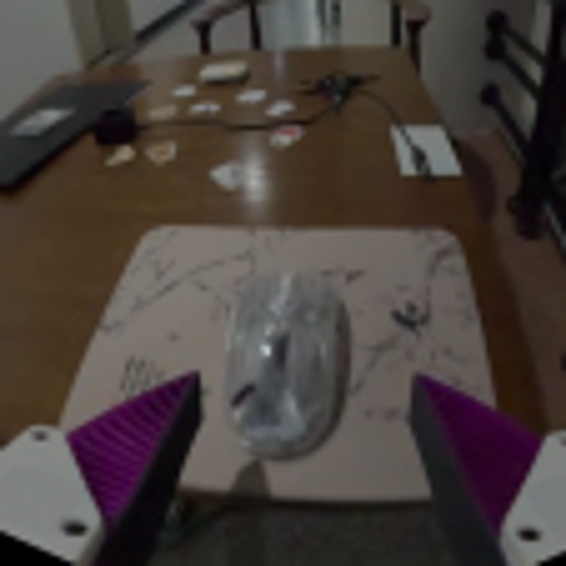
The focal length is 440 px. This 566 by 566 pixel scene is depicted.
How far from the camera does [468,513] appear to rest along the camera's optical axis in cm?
8.5

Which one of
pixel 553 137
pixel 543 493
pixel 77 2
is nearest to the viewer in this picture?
pixel 543 493

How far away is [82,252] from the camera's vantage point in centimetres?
36.3

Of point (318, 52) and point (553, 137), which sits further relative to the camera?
point (553, 137)

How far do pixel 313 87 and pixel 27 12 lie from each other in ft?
8.441

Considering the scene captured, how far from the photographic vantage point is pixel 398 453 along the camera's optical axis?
0.223 metres

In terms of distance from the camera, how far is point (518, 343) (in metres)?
0.260

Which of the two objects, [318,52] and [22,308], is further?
[318,52]

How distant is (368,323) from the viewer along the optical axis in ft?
0.940

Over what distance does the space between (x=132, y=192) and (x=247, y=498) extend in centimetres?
32.0

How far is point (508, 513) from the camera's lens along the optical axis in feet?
0.246

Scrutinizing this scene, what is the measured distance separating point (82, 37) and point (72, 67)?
532 millimetres

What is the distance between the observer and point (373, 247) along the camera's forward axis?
33.7 centimetres

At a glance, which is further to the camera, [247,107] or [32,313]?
[247,107]

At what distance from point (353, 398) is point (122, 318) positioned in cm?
17.2

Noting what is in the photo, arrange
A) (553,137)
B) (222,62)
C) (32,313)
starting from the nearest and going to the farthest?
(32,313), (222,62), (553,137)

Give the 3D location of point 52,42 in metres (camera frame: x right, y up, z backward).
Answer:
(-1.598, 1.549, -2.326)

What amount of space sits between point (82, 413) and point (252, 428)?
11.7cm

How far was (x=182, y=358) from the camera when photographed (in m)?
0.280

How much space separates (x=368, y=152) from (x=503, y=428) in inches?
14.55

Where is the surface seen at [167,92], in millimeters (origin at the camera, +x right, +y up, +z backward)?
(-180, 284, -607)

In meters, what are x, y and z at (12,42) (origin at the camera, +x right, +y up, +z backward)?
(-1.664, 1.357, -1.949)

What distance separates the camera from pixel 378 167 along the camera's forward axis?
41.5 centimetres
